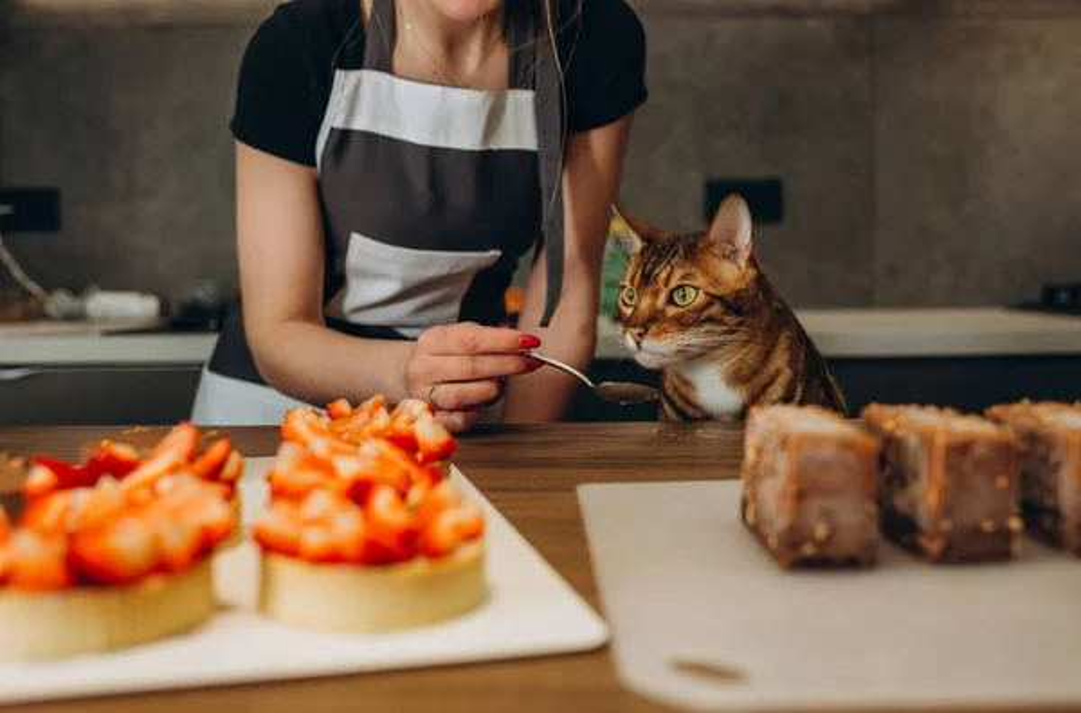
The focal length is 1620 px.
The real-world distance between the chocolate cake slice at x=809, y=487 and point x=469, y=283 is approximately 710 millimetres.
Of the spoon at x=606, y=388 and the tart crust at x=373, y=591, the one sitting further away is the spoon.
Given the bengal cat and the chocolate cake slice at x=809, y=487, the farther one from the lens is the bengal cat.
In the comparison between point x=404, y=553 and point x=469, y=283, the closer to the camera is point x=404, y=553.
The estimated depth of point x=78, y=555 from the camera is 627 millimetres.
